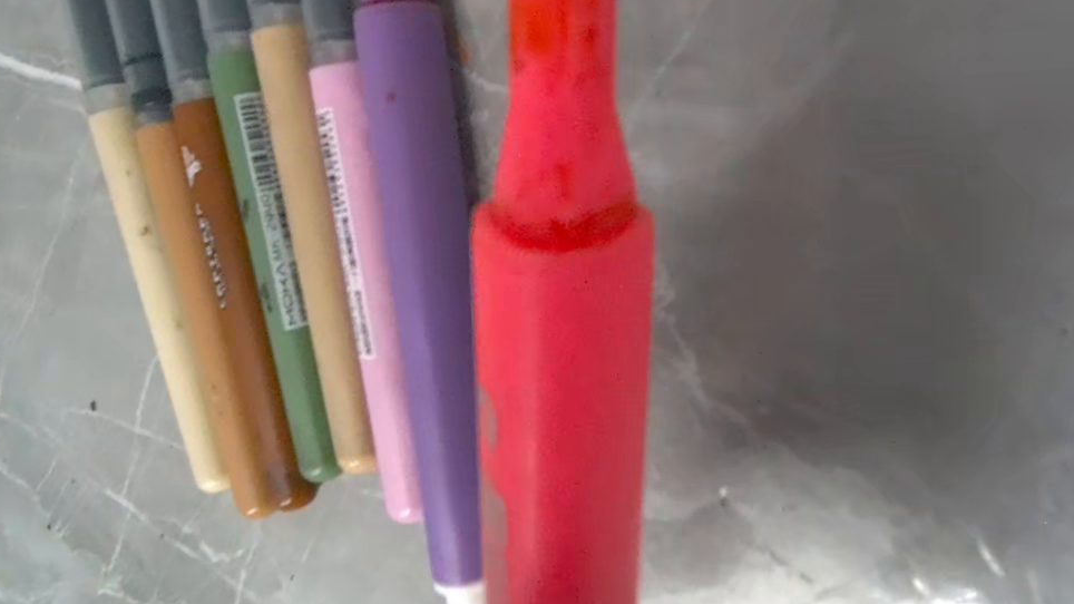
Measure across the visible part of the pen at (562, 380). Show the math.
True size: about 1.4 cm
Edge pixels: (479, 380), (647, 380)
Size in pixels = 647 - 479 = 168 px
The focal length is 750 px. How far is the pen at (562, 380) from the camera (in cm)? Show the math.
Depth = focal length * true size / size in pixels = 750 * 1.4 / 168 = 6.2 cm
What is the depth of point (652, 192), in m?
0.122
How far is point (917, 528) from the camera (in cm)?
11.1
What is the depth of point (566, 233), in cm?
5.7
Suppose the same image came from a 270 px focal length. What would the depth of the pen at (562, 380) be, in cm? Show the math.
Depth = focal length * true size / size in pixels = 270 * 1.4 / 168 = 2.2 cm
